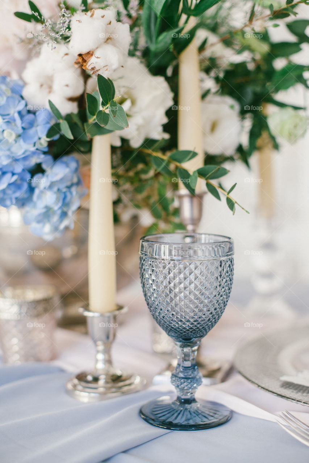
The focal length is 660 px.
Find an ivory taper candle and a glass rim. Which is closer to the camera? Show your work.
Ivory taper candle: pixel (100, 230), depth ≈ 62.5 cm
Glass rim: pixel (186, 247), depth ≈ 55.4 cm
Comparison: 55.4 < 62.5
Closer to the camera: glass rim
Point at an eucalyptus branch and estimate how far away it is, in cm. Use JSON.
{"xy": [191, 173], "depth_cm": 64.7}
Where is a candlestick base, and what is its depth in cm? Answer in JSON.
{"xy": [103, 366], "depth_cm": 62.8}
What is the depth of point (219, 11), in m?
0.725
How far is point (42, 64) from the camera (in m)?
0.606
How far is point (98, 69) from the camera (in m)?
0.545
